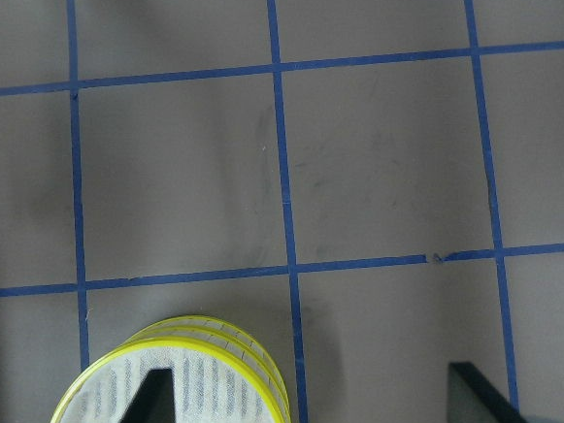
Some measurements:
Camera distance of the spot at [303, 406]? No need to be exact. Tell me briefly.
Estimated at 513 mm.

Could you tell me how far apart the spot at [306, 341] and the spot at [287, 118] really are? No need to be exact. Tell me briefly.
approx 259 mm

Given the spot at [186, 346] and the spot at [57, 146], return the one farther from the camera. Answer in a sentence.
The more distant is the spot at [57, 146].

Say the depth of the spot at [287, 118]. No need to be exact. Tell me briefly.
Looks like 530 mm.

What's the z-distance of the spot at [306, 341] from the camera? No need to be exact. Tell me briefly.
Roughly 516 mm from the viewpoint.

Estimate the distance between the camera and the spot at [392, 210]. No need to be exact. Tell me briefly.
Approximately 524 mm.

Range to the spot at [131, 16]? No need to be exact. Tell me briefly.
Around 536 mm.

